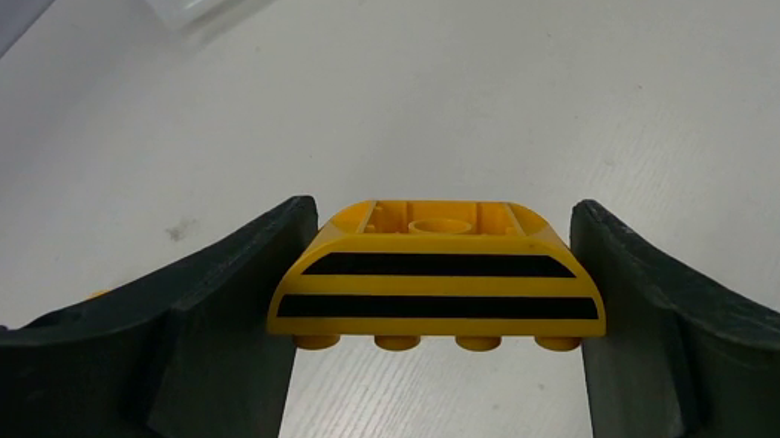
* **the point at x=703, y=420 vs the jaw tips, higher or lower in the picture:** lower
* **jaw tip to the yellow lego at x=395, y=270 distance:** 4.6 cm
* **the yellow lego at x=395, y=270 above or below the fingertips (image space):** below
